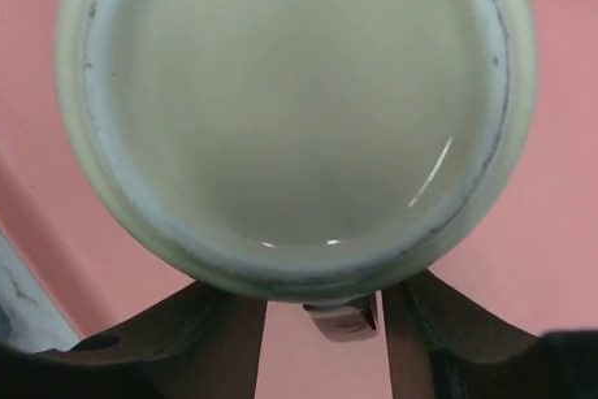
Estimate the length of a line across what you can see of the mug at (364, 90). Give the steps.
True size ≈ 7.5 cm
Endpoints: (59, 90), (534, 90)
Size in pixels = 534 − 59 = 475 px
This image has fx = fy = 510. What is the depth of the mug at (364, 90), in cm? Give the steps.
Depth = focal length × true size ÷ size in pixels = 510 × 7.5 ÷ 475 = 8.1 cm
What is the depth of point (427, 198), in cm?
8.6
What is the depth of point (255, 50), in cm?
8.1
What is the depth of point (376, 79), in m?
0.082
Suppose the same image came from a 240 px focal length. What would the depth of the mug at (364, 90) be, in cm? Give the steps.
Depth = focal length × true size ÷ size in pixels = 240 × 7.5 ÷ 475 = 3.8 cm
